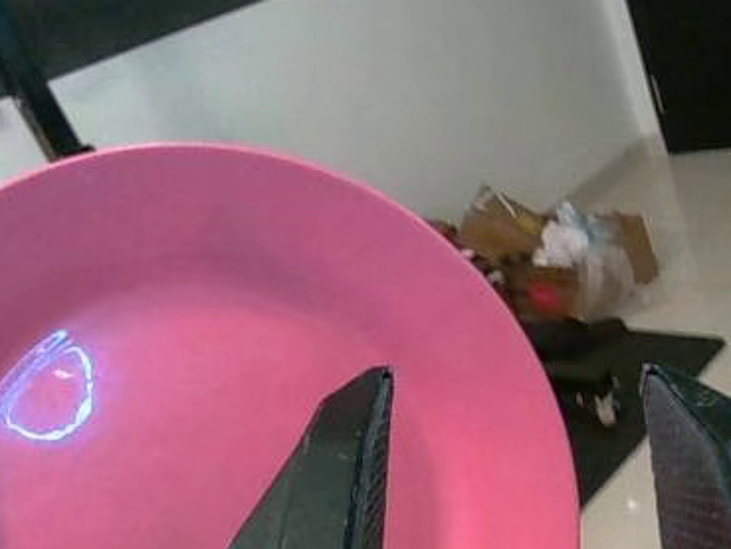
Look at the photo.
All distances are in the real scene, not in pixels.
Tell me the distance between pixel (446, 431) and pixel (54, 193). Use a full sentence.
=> Taking depth into account, pixel (446, 431) and pixel (54, 193) are 10.9 centimeters apart.
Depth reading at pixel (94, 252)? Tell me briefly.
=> Pixel (94, 252) is at a depth of 19.2 centimeters.
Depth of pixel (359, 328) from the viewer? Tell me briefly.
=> The camera sees pixel (359, 328) at a depth of 18.8 centimeters.
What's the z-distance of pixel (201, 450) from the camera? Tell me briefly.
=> Pixel (201, 450) has a depth from the camera of 19.7 centimeters.
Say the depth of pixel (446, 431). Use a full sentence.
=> From where the picture was taken, pixel (446, 431) is about 20.5 centimeters away.
